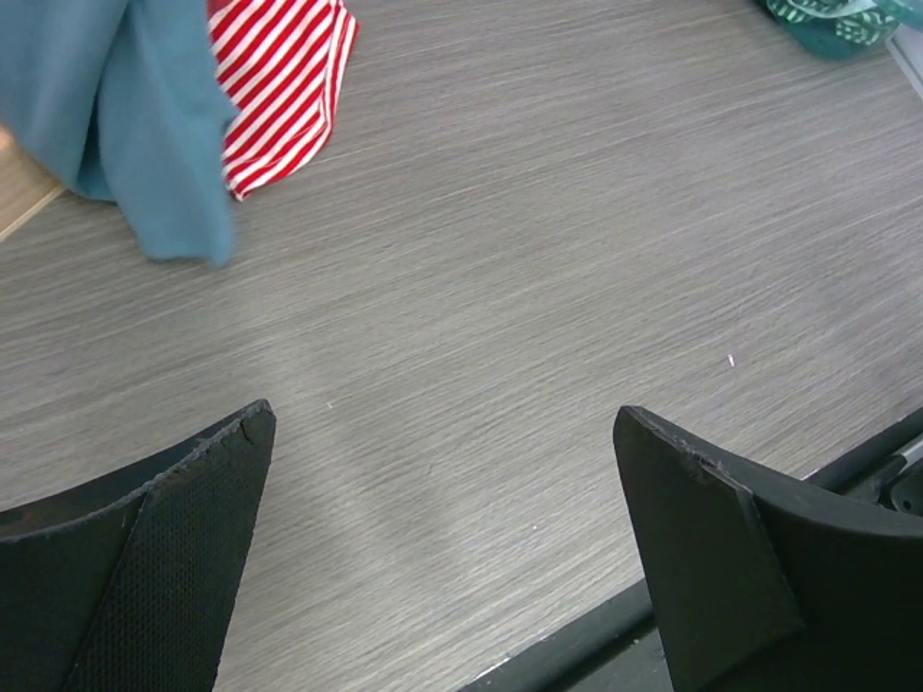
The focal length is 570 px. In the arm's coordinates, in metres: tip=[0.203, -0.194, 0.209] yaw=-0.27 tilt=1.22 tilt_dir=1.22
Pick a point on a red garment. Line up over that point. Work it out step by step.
Red garment: pixel (280, 49)
Going straight down, the gripper lands at: (378, 488)
Error right in the image ≈ -0.078 m
Error up in the image ≈ 0.256 m
Image right, in the arm's axes = (cos(yaw), sin(yaw)) = (cos(-0.27), sin(-0.27)) = (0.964, -0.267)
Image up, in the arm's axes = (-sin(yaw), cos(yaw)) = (0.267, 0.964)
Move = error right · image right + error up · image up = -0.078 · (0.964, -0.267) + 0.256 · (0.267, 0.964) = (-0.007, 0.268) m
Target = tip + move = (0.203, -0.194) + (-0.007, 0.268) = (0.196, 0.074) m
Distance to move = √((-0.007)² + 0.268²) = 0.268 m
Already lined up (within 0.02 m)? 0.268 ≥ 0.02, so no
